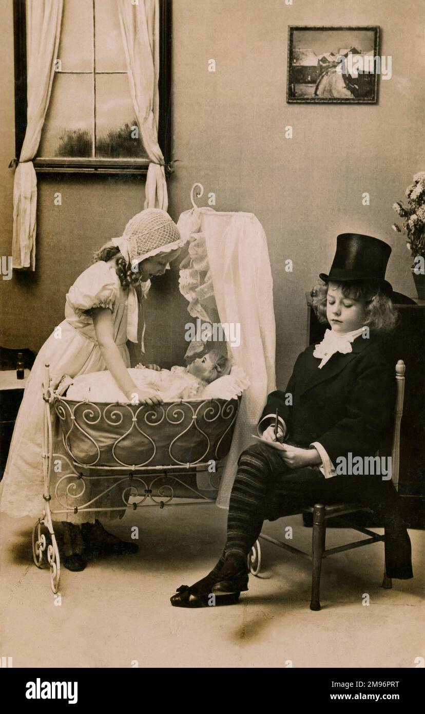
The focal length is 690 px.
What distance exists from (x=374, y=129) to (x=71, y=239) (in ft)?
3.97

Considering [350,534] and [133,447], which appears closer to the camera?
[133,447]

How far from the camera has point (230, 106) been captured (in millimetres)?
2594

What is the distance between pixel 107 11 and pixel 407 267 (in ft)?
4.82

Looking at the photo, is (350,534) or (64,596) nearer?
(64,596)

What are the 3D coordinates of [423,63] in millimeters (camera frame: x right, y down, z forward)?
(764, -1061, 2502)

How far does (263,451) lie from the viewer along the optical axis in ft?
7.55

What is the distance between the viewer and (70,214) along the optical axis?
104 inches

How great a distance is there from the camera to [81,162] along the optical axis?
2600 mm

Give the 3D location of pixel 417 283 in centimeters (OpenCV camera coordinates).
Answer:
(80, -28, 269)

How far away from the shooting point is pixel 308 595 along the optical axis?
2.39 m

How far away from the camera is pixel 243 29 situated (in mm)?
2494

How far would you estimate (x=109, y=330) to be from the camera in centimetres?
245

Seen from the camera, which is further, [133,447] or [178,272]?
[178,272]

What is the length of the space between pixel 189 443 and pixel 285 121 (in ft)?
4.11

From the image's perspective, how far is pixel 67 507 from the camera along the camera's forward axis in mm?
2529

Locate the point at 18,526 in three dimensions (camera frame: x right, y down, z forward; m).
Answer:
(-0.78, 0.68, 2.79)

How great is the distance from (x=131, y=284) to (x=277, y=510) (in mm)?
948

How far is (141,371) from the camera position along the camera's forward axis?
250cm

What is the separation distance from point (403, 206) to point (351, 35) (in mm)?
647

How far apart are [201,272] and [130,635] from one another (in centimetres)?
131
